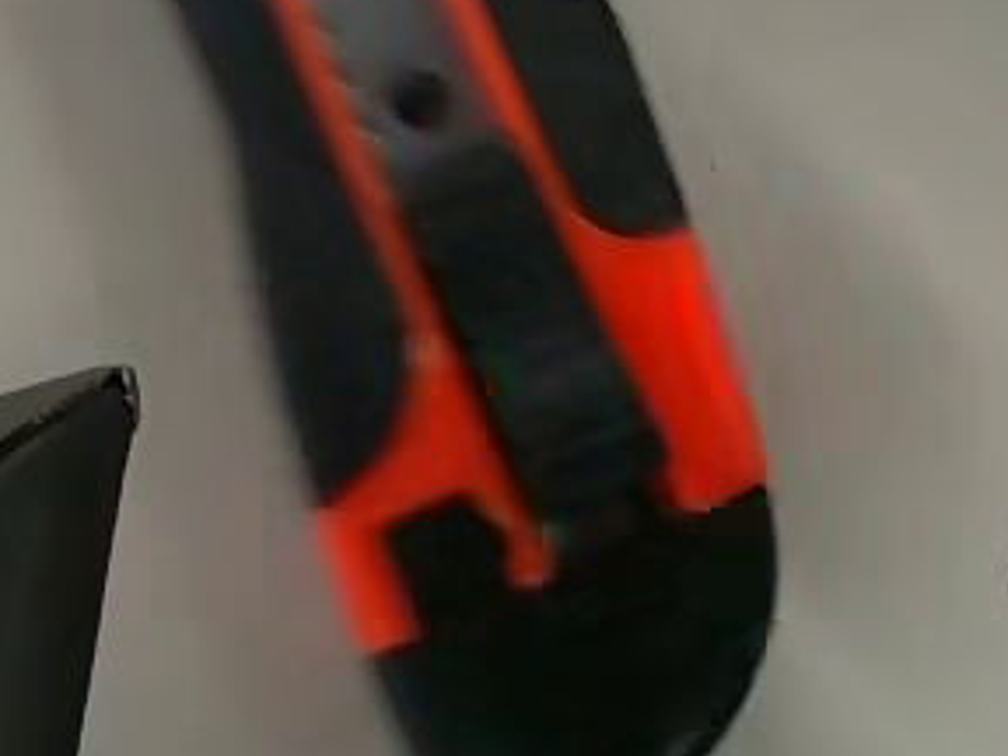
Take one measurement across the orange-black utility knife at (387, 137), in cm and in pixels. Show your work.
Real size: about 3.8 cm
Opposite edges: (245, 183), (632, 61)
Size in the image = sqrt((632 - 245)^2 + (183 - 61)^2) = 406 px
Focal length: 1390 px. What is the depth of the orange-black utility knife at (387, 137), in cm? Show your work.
Depth = focal length * real size / size in the image = 1390 * 3.8 / 406 = 13.0 cm
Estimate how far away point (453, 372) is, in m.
0.121
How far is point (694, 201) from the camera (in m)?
0.138
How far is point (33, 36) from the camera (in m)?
0.135
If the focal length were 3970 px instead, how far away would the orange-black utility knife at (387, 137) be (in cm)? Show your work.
Depth = focal length * real size / size in the image = 3970 * 3.8 / 406 = 37.2 cm
